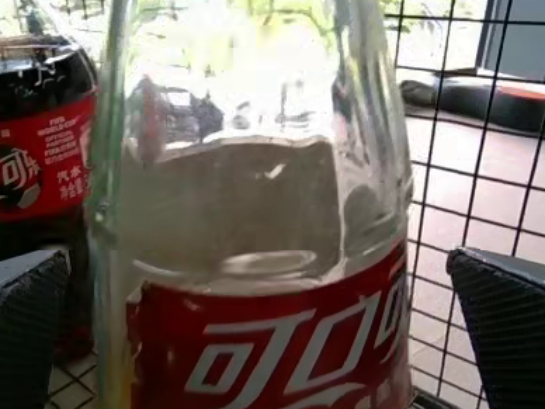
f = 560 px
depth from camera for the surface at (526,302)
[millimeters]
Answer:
About 83 mm from the camera.
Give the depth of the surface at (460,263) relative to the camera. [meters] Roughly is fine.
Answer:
Around 0.10 m.
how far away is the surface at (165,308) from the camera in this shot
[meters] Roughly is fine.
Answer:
I'd estimate 0.07 m.
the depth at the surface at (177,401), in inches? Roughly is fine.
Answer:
Roughly 3 in.
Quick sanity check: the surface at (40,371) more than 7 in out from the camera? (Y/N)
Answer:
N
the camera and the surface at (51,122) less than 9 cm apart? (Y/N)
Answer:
N
